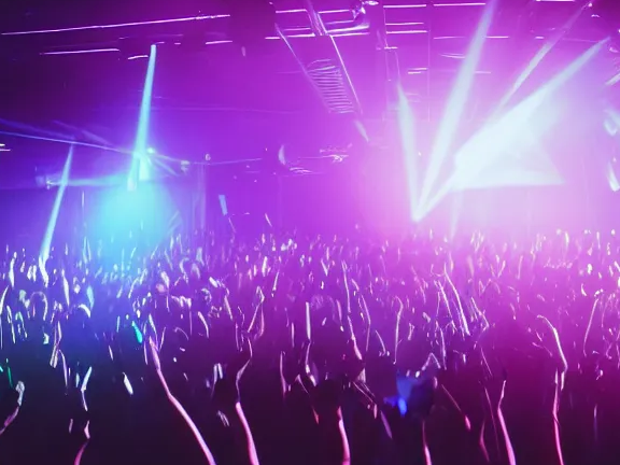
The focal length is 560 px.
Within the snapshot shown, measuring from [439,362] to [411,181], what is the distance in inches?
390

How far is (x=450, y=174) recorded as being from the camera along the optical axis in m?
12.9

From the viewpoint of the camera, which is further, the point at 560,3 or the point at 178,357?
the point at 560,3

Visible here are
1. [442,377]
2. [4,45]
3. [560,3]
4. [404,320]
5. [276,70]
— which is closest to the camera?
[442,377]

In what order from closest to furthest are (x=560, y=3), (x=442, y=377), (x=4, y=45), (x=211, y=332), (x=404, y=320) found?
(x=442, y=377) < (x=211, y=332) < (x=404, y=320) < (x=560, y=3) < (x=4, y=45)

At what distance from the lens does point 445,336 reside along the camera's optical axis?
376 cm

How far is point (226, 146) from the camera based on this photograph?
1108cm

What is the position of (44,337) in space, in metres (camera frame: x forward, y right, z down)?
(4.04, -1.86, 0.74)

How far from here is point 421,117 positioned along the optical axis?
38.3ft

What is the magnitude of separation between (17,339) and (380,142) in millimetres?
9075

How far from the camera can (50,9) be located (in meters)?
5.52

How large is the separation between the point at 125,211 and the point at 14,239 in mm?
2138

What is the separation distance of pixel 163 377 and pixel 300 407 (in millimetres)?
815

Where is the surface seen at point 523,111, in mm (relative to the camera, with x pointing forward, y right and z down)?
(10177, 3971, -2250)

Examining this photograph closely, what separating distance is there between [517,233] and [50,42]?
974cm

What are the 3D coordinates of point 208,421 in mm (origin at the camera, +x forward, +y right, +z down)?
(3256, -581, 1085)

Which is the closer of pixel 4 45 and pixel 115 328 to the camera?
pixel 115 328

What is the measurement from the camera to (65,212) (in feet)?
38.2

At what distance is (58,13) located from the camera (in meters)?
5.63

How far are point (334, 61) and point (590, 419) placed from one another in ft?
17.4

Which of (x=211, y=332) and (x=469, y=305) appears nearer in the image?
(x=211, y=332)

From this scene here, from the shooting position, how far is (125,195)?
1213 centimetres

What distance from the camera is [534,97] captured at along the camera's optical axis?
364 inches
